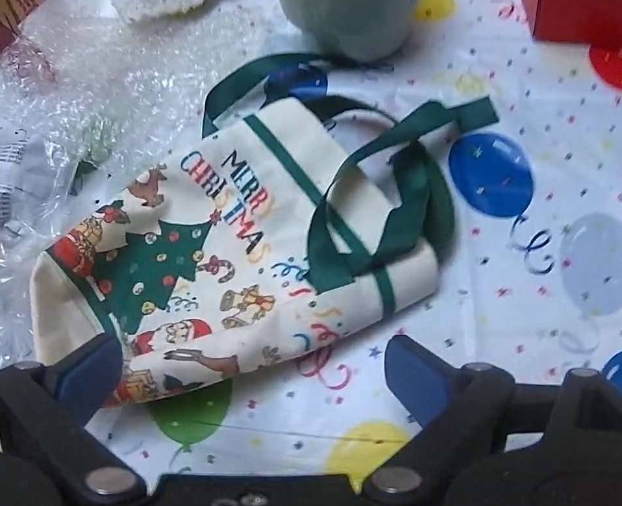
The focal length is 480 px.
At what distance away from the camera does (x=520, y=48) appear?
0.263m

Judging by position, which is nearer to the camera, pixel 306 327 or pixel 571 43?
pixel 306 327

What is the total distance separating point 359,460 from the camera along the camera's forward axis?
18.9cm

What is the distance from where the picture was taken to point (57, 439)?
0.204ft

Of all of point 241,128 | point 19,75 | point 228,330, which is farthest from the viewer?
point 19,75

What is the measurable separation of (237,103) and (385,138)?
10.2cm

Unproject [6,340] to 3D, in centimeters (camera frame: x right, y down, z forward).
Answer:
(-17.6, 5.4, 24.0)

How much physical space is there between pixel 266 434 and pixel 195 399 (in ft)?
0.124

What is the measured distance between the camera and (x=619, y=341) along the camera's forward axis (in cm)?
18.6

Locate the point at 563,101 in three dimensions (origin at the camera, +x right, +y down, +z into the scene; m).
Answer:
(0.148, -0.084, 0.242)

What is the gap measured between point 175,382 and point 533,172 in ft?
0.645

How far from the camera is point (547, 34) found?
0.844 ft

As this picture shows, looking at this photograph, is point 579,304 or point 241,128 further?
point 241,128

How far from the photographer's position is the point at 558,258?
0.208 m

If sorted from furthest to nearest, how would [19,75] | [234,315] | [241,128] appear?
1. [19,75]
2. [241,128]
3. [234,315]

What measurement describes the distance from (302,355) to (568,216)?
145mm

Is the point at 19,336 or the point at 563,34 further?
the point at 563,34

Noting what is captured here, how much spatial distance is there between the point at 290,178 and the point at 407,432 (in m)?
0.128

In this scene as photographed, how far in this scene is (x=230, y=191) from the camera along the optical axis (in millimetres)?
239

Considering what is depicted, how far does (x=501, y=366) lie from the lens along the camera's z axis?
0.637ft

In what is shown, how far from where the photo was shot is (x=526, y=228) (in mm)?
217

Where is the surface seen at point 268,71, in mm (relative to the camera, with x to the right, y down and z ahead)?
(-23, -106, 269)

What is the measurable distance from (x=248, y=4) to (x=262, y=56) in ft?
0.218
